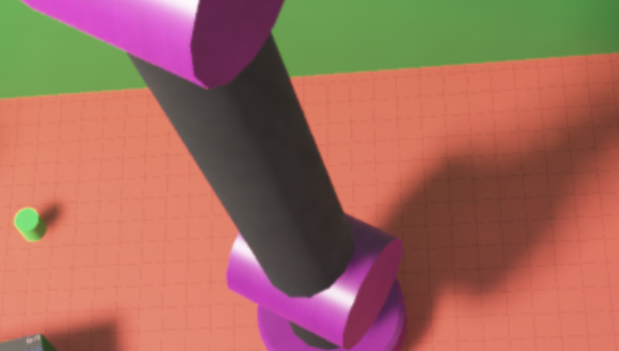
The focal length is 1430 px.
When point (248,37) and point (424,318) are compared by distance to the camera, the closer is point (248,37).
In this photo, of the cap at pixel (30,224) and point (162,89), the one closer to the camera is point (162,89).
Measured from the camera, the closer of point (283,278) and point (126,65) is point (283,278).
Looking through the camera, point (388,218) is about 118.7 cm away.
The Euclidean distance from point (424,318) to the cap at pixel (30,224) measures 33.9 cm.
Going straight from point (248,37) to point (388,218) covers 57.4 cm.
